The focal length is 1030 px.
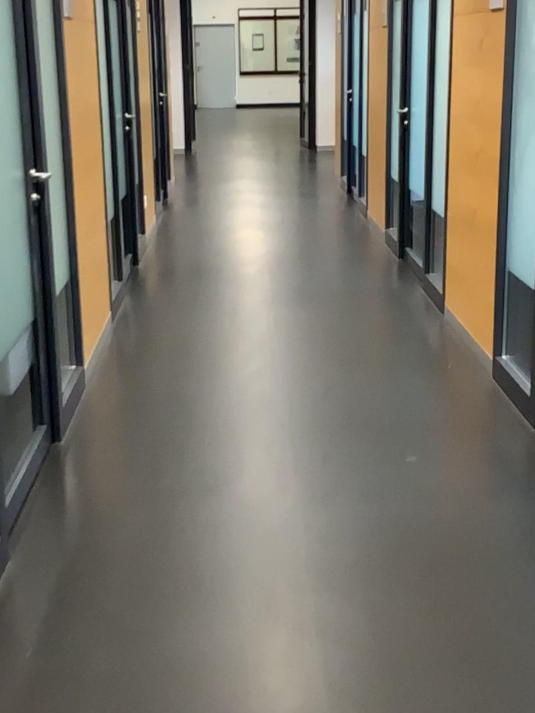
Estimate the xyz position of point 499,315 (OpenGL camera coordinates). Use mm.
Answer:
(996, 179, -4421)

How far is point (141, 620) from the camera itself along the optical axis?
8.85ft

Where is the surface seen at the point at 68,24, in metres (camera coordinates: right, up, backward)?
(-0.80, 1.33, -4.03)

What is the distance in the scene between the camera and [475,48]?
4483mm

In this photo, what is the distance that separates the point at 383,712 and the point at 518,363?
211 centimetres

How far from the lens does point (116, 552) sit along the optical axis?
3.05m

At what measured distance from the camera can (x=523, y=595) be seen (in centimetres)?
279

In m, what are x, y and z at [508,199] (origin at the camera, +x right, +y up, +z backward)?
(1.00, 0.66, -4.24)

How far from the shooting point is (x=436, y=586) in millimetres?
2841

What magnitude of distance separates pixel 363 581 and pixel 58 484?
1199 millimetres

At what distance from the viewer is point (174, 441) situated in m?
3.89

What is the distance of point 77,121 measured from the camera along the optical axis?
4.23 metres

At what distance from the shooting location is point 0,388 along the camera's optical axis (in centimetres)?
300

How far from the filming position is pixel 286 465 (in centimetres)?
365
